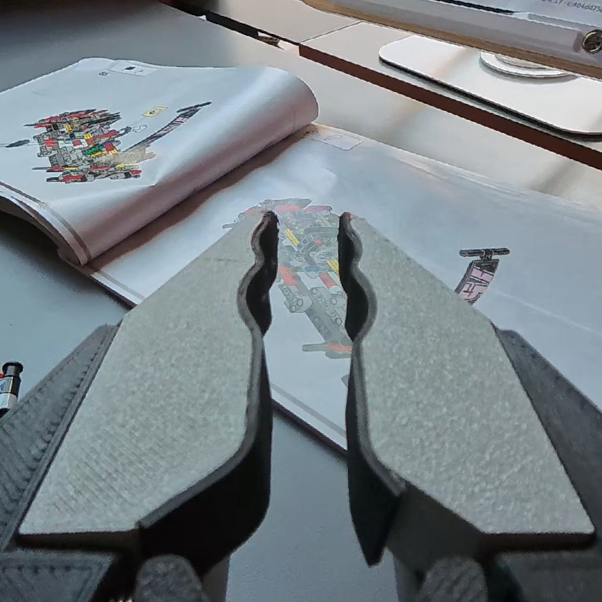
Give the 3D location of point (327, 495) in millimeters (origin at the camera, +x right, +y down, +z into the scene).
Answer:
(10, 64, 191)

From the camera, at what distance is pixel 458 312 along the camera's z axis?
9.9cm

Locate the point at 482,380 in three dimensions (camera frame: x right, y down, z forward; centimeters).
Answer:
(2.8, 1.2, 8.5)

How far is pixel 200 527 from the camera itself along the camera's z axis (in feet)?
0.227

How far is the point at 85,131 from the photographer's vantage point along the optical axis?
0.371 meters

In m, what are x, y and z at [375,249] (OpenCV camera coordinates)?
(0.016, -0.011, 0.117)

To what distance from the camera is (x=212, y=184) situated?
333mm

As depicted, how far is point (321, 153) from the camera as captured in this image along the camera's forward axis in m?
0.351

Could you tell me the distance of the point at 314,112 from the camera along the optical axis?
0.373 metres

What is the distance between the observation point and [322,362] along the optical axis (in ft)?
0.751

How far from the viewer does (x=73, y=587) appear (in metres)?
0.061

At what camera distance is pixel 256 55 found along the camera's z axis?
1.653ft
